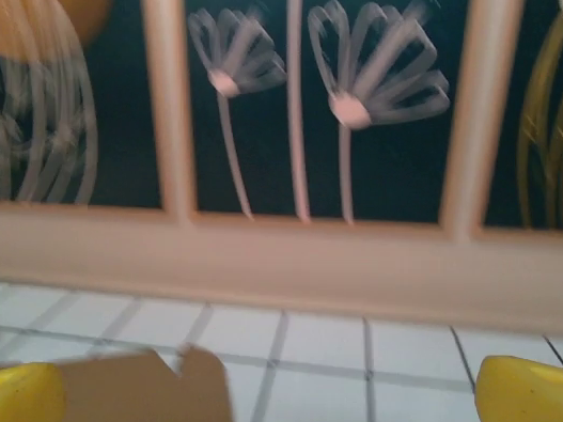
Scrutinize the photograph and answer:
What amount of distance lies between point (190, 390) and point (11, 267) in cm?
41.8

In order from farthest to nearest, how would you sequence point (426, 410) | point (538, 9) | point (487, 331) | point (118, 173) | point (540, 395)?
point (118, 173)
point (487, 331)
point (538, 9)
point (426, 410)
point (540, 395)

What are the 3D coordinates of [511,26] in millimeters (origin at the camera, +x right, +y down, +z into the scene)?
(227, -183, 435)

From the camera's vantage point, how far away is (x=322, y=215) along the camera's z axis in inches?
20.82

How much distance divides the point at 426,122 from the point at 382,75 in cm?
7.1

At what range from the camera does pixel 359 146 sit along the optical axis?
496 millimetres

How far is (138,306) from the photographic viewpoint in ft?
1.779

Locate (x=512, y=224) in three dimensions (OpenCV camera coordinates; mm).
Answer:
(265, 16, 497)

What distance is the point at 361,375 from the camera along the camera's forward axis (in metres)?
0.425

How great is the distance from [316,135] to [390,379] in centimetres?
27.7

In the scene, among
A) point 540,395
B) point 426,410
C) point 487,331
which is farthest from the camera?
point 487,331

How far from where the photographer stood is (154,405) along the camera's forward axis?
0.381 meters

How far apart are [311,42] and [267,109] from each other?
87mm

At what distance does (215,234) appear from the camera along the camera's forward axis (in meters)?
0.560

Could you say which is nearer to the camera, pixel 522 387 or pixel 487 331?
pixel 522 387

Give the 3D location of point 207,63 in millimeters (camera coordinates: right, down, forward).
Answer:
(-86, -171, 492)

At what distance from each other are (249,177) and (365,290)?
0.682 ft

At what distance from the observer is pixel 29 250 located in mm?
619

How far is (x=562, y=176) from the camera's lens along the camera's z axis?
18.61 inches

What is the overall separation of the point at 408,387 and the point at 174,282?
1.109 ft

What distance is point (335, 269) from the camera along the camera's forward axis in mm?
548

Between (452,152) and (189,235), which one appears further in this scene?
(189,235)
